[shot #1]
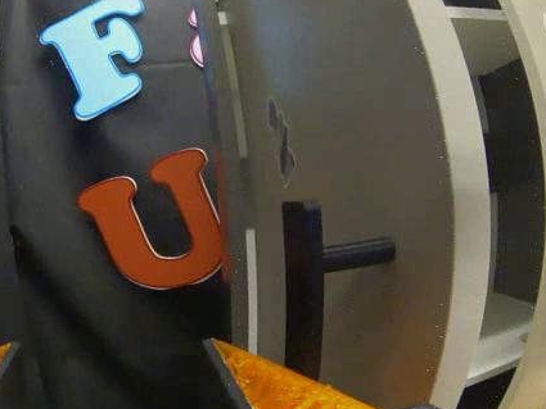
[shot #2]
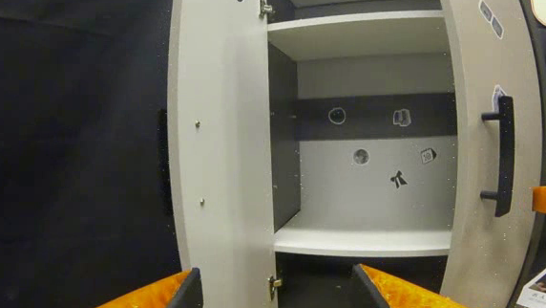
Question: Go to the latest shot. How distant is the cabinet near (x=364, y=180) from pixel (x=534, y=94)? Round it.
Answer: Approximately 46 cm.

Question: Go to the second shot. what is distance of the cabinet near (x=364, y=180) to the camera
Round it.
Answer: 73 cm.

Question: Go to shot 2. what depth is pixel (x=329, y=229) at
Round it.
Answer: That's 61 cm.

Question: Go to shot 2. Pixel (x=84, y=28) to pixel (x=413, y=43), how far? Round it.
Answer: My estimate is 91 cm.

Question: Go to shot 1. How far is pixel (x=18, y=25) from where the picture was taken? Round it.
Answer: It's about 82 cm away.

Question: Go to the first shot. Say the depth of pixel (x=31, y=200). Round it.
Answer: Depth: 86 cm.

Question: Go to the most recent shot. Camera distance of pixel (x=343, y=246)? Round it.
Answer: Close to 51 cm.

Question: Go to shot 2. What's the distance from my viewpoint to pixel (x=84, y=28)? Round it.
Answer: That's 74 cm.

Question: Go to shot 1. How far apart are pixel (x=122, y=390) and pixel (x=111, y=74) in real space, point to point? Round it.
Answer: ~94 cm

